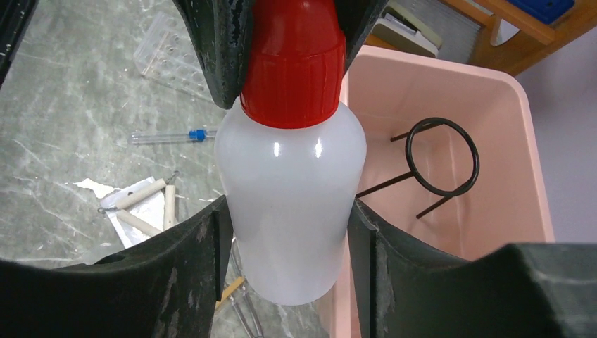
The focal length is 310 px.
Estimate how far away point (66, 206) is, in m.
0.324
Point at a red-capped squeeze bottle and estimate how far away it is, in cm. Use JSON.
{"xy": [291, 147], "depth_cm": 9.6}
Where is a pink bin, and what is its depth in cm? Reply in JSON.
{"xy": [403, 88], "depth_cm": 33.6}
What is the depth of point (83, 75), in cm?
36.6
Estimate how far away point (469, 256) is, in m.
0.357
